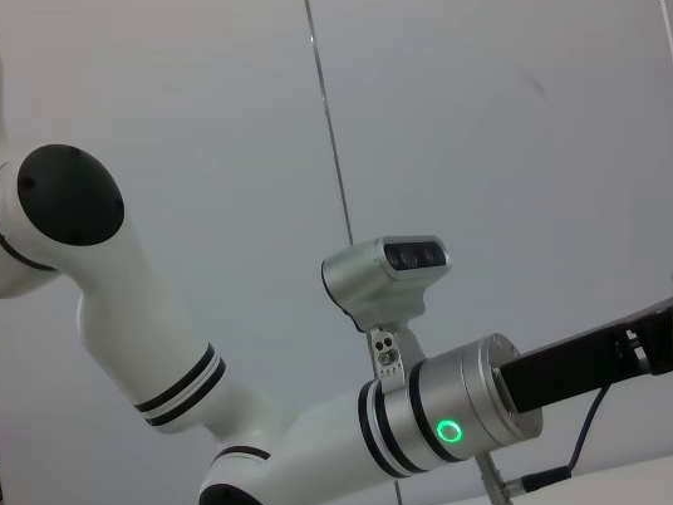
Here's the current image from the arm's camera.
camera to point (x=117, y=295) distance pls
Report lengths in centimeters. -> 45.0 centimeters
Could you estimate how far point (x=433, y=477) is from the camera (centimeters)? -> 80.6 centimeters
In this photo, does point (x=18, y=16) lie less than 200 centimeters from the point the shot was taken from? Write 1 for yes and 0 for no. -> 1
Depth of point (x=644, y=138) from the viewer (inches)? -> 34.0 inches
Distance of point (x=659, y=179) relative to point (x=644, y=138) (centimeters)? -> 4.8 centimeters
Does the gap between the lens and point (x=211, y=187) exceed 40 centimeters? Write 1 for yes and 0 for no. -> 1
